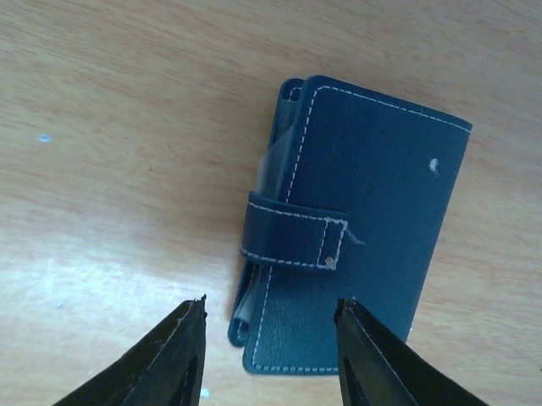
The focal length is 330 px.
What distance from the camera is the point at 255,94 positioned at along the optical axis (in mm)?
122

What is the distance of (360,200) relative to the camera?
0.109m

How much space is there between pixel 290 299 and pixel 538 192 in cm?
13.3

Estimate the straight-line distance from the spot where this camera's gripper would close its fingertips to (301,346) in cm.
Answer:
2.7

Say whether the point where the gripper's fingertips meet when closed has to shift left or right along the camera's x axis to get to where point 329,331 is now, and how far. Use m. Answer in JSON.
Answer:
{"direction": "right", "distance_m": 0.020}

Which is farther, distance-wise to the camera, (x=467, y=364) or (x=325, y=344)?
(x=467, y=364)

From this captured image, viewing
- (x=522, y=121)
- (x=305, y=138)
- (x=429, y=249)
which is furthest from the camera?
(x=522, y=121)

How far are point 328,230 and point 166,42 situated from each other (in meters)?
0.083

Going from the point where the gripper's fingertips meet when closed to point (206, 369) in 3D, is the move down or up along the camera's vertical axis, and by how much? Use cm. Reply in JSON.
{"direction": "down", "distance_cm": 3.7}

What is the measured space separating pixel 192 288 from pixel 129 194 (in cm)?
4.3

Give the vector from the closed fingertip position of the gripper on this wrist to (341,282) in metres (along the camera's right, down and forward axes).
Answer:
(0.024, -0.006, 0.017)

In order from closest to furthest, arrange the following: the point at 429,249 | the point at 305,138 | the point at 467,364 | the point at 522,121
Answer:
the point at 305,138 < the point at 429,249 < the point at 522,121 < the point at 467,364

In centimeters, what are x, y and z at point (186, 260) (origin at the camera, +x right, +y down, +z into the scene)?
(-3.2, 2.3, 12.9)

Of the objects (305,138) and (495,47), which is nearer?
(305,138)

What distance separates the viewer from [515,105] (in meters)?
0.144

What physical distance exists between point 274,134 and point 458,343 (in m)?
0.141

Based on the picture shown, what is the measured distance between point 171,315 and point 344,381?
48 mm

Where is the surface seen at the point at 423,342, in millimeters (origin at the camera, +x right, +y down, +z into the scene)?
(75, 69, 159)

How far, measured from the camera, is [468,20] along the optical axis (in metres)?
0.133

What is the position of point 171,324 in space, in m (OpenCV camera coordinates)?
(-0.023, 0.029, 0.077)

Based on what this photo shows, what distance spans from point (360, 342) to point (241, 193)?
71 millimetres

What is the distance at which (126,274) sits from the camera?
0.125 metres

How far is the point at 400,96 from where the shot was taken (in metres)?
0.133

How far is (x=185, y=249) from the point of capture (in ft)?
0.419

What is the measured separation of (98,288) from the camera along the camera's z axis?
0.407 ft

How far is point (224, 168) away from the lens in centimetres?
12.5
